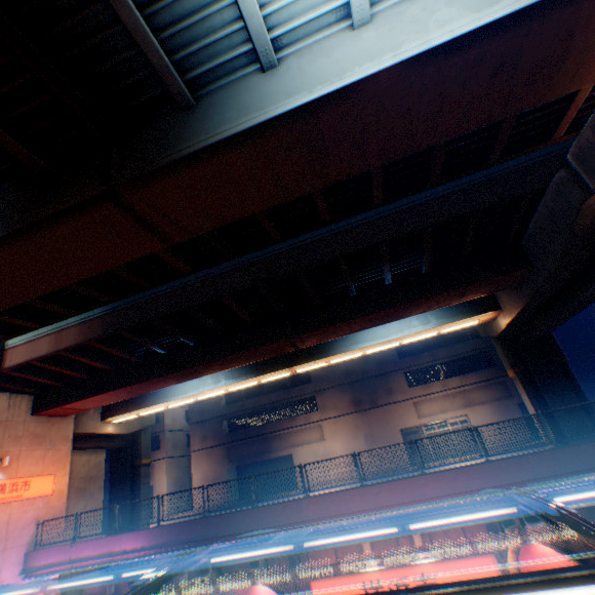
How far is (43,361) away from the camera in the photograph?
1646cm

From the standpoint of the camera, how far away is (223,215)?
297 inches

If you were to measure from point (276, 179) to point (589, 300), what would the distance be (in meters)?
16.4

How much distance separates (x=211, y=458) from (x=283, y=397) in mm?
10460

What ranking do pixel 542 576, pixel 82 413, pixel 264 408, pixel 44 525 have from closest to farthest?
pixel 542 576, pixel 44 525, pixel 82 413, pixel 264 408

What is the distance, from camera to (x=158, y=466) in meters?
37.7

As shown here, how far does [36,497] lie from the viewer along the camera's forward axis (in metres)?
17.8

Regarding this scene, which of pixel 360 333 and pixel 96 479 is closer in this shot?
pixel 360 333

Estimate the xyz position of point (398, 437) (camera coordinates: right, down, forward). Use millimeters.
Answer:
(9800, 13600, 32234)

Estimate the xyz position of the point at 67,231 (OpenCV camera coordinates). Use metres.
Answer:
(-4.96, -1.43, 6.96)

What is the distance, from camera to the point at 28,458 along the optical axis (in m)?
18.1

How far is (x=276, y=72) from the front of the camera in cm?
606

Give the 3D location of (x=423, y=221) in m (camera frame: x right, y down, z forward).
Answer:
(4.79, -2.92, 12.60)

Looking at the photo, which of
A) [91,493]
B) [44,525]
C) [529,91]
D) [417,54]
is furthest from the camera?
[91,493]

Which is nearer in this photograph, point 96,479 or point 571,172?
point 571,172

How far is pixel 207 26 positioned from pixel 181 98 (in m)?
1.28

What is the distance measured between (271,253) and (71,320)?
10.6 m

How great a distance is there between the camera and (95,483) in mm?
24675

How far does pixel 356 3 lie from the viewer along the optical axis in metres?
5.47

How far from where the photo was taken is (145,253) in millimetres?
8160

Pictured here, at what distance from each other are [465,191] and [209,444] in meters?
36.2

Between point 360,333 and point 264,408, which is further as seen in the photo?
point 264,408

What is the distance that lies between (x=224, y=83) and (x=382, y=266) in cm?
990
